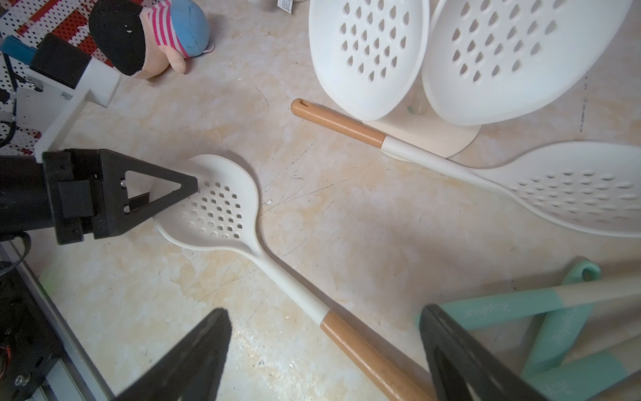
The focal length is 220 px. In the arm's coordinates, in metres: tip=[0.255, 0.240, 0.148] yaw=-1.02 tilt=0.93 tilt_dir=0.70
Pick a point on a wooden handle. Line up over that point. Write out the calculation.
Wooden handle: pixel (364, 354)
Where the gripper would land: (352, 319)
Error right in the picture ~ 0.010 m
Error up in the picture ~ -0.025 m
Picture right, in the arm's axes = (cos(yaw), sin(yaw)) = (cos(-1.02), sin(-1.02)) = (0.523, -0.852)
Picture up, in the arm's axes = (-sin(yaw), cos(yaw)) = (0.852, 0.523)
Move = error right * picture right + error up * picture up = 0.010 * (0.523, -0.852) + (-0.025) * (0.852, 0.523) = (-0.016, -0.022) m
Target = tip + move = (0.255, 0.240) + (-0.016, -0.022) = (0.239, 0.218) m
Distance to move = sqrt((-0.016)**2 + (-0.022)**2) = 0.027 m
Lined up to begin with (within 0.02 m)? 0.027 >= 0.02, so no
